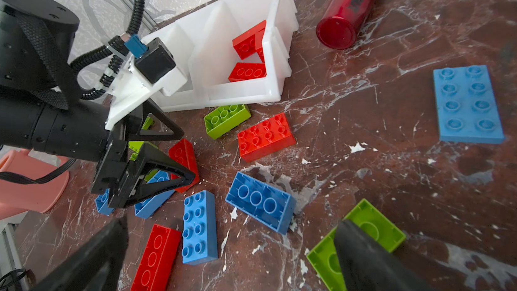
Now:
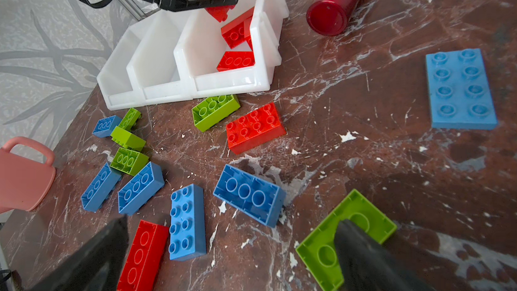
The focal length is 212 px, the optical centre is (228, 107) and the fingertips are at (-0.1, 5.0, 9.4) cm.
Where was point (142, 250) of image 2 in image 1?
[156, 253]
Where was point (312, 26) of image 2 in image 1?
[322, 40]
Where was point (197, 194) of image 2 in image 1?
[209, 200]
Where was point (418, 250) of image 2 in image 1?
[427, 260]
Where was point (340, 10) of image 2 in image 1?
[348, 25]
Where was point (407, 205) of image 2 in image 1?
[416, 216]
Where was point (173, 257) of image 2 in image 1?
[185, 261]
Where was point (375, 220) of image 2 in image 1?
[384, 230]
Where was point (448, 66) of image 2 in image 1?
[455, 81]
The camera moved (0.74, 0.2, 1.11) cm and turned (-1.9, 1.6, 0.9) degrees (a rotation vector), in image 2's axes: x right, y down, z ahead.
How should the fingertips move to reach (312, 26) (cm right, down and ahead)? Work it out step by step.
In image 1: (322, 40)
Lens distortion: small
Without the rotation = (322, 40) rotated by (1.9, -1.6, -0.9) degrees = (315, 32)
Parallax in y = 32 - 26 = 6 px, too small to triangulate
Depth by eye ≈ 26.5 cm
Right of the camera ≈ 10.7 cm
Down from the camera ≈ -9.6 cm
Offset = (right, down, depth) - fingertips = (10.7, -9.6, 26.5) - (-0.1, 5.0, 9.4) = (10.8, -14.6, 17.1) cm
Between the fingers? no
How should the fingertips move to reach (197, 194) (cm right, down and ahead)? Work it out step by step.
In image 1: (209, 200)
Lens distortion: small
Without the rotation = (209, 200) rotated by (1.9, -1.6, -0.9) degrees = (205, 192)
Parallax in x = 205 - 197 = 8 px, too small to triangulate
Depth by eye ≈ 23.8 cm
Right of the camera ≈ -3.4 cm
Down from the camera ≈ 9.1 cm
Offset = (right, down, depth) - fingertips = (-3.4, 9.1, 23.8) - (-0.1, 5.0, 9.4) = (-3.3, 4.1, 14.4) cm
Between the fingers? no
